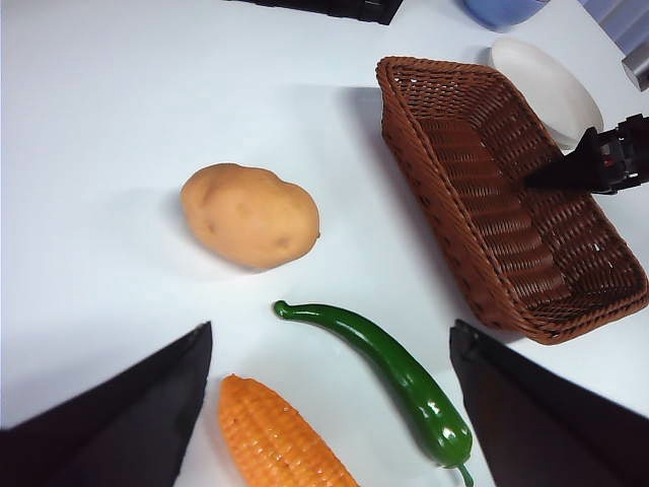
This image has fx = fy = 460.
Looking at this photo, is the spot at (628, 336) or the corn @ (279, 441) farther from where the picture was taken? Reply in plain English.
Answer: The spot at (628, 336) is the more distant one.
Looking at this photo, is the tabletop @ (100, 152) or the spot at (205, 435) farther from where the picture was taken? Reply in plain English.
Answer: The tabletop @ (100, 152) is the more distant one.
Looking at this photo, is the spot at (11, 303) or the spot at (362, 156) farther from where the picture was taken? Reply in plain English.
Answer: The spot at (362, 156) is the more distant one.
Looking at this photo, is the spot at (292, 321) or the spot at (208, 217) farther from where the picture was taken? Reply in plain English.
Answer: The spot at (292, 321) is the more distant one.
